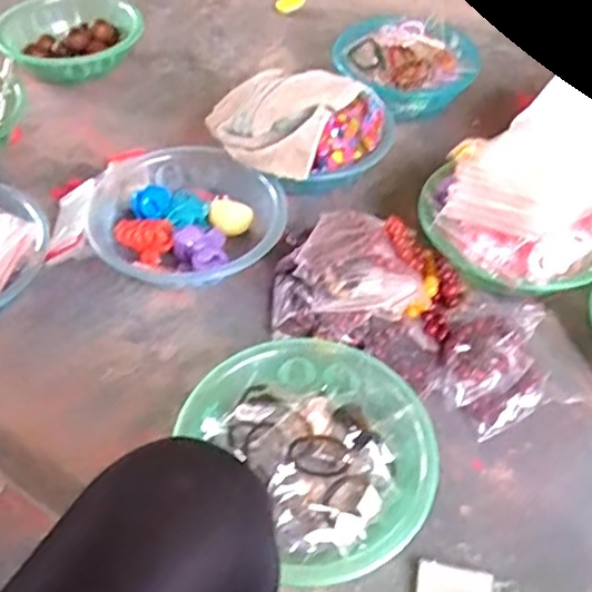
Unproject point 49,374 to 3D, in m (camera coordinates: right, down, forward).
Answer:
(-0.276, 0.088, 0.773)

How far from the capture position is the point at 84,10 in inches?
45.14

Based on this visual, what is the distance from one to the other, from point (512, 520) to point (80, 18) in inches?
39.48

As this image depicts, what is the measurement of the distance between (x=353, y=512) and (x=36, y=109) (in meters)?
0.793

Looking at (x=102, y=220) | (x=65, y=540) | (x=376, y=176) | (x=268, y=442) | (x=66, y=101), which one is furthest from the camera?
(x=66, y=101)

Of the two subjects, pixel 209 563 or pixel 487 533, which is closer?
pixel 209 563

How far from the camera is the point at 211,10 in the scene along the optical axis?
1280 mm

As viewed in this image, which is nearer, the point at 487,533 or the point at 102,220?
the point at 487,533

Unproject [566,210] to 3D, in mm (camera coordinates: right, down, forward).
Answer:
(302, -95, 773)

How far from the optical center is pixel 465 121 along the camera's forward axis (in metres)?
1.061

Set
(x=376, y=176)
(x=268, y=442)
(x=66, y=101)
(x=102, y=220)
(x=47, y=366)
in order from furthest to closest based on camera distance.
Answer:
1. (x=66, y=101)
2. (x=376, y=176)
3. (x=102, y=220)
4. (x=47, y=366)
5. (x=268, y=442)

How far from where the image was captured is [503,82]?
1.123m

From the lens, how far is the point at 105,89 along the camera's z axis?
112.5 centimetres

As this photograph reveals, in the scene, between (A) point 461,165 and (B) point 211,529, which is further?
(A) point 461,165

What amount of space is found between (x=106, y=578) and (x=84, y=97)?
888 mm

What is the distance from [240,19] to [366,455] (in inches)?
36.22

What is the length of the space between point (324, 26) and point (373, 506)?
0.930 m

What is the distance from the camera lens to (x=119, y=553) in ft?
1.332

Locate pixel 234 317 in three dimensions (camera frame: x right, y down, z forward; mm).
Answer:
(-73, 26, 819)

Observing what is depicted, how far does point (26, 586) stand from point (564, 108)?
0.913 meters

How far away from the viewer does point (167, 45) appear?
120.9cm

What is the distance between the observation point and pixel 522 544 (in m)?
0.660

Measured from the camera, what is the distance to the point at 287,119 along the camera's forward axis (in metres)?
0.879
